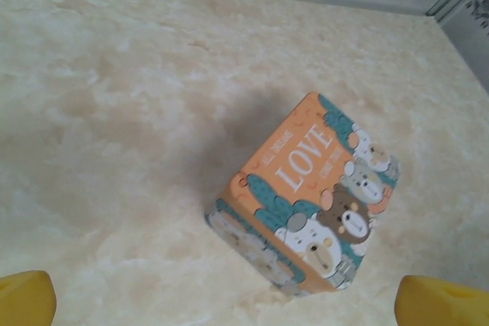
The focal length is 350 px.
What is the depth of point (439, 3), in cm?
77.1
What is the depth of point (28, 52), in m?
0.353
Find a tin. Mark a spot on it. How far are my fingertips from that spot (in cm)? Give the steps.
Where the fingertips would meet: at (225, 291), depth: about 9.4 cm
Tin: at (306, 194), depth: about 30.1 cm
Forward = object depth - fingertip depth = 30.1 - 9.4 = 20.7 cm
Right of the fingertips: about 7.3 cm
Down from the fingertips: about -1.0 cm
Straight-line distance = sqrt(forward^2 + right^2 + down^2) = sqrt(20.7^2 + 7.3^2 + (-1.0)^2) = 22.0 cm
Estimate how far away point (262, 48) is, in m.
0.489
